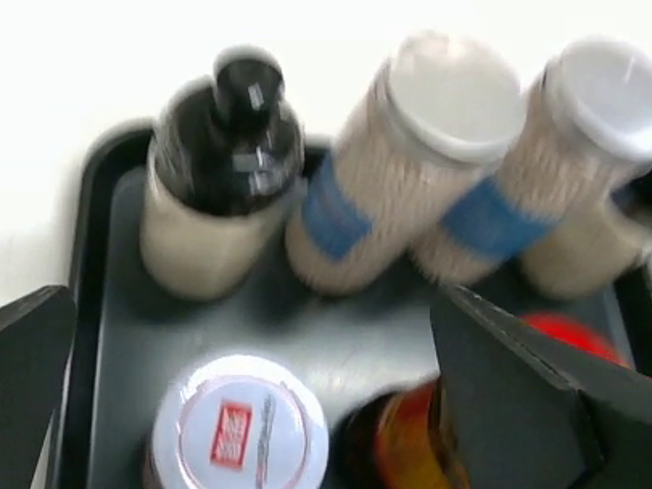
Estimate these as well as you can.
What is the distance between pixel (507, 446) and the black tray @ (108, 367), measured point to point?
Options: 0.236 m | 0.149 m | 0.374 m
0.236 m
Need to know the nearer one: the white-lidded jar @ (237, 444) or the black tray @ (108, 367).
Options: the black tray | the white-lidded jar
the white-lidded jar
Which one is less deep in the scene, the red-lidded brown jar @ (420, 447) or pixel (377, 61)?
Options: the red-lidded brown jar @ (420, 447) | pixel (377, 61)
the red-lidded brown jar @ (420, 447)
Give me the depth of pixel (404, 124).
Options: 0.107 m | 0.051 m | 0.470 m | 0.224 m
0.224 m
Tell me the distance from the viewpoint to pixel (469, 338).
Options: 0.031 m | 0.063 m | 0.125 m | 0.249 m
0.125 m
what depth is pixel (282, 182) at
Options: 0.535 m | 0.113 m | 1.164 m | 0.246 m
0.246 m
